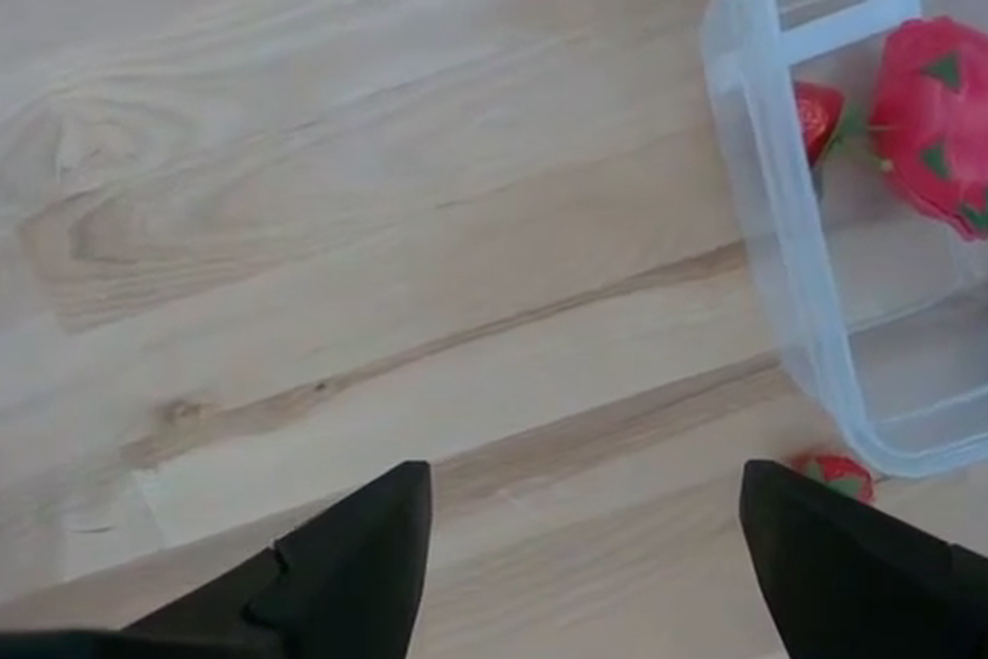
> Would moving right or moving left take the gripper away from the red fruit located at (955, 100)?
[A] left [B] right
[A] left
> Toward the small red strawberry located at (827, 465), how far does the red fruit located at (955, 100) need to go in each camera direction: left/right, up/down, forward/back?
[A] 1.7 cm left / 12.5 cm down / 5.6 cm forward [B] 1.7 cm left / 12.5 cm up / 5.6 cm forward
[A] 1.7 cm left / 12.5 cm down / 5.6 cm forward
